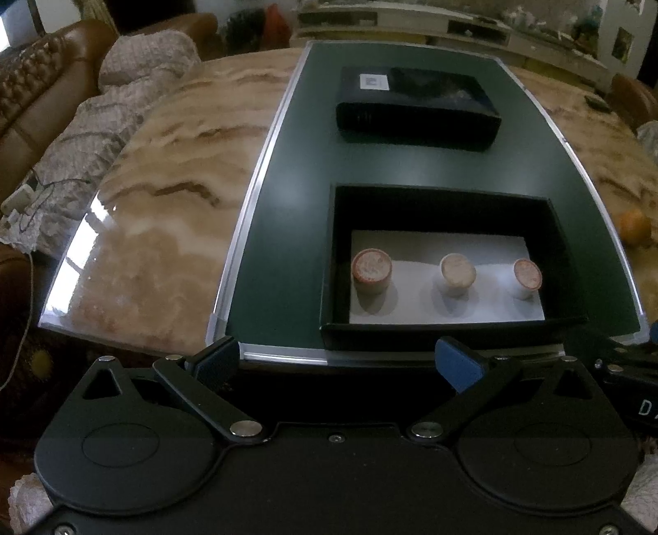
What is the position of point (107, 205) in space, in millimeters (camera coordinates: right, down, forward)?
(-397, -105, 418)

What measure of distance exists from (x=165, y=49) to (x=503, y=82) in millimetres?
1295

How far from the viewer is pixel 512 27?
1.312 meters

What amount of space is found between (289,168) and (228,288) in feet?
0.627

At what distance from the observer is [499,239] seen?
1.096 feet

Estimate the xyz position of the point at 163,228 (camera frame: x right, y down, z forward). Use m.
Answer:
(-0.242, -0.052, 0.380)

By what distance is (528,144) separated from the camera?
1.449ft

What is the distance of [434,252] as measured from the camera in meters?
0.328

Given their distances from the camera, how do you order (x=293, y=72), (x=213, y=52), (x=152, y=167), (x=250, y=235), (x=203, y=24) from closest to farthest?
(x=250, y=235)
(x=152, y=167)
(x=293, y=72)
(x=203, y=24)
(x=213, y=52)

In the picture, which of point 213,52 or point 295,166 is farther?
point 213,52

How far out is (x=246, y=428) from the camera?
2.36 inches

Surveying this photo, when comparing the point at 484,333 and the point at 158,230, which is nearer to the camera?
the point at 484,333

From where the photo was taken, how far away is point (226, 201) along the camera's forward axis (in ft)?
1.304

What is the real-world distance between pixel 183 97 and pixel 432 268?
685 mm

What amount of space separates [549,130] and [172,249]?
0.700 metres

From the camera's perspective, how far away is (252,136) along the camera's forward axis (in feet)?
1.565

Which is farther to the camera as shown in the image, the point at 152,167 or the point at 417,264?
the point at 152,167

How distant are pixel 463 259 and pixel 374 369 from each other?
142 mm

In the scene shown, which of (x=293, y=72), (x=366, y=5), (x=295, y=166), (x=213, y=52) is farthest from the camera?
(x=366, y=5)

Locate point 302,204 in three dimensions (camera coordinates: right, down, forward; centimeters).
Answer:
(-4.2, -7.6, 37.5)

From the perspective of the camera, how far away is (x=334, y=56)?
632 mm

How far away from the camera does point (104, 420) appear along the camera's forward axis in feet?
0.166

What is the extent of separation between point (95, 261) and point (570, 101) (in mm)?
1156
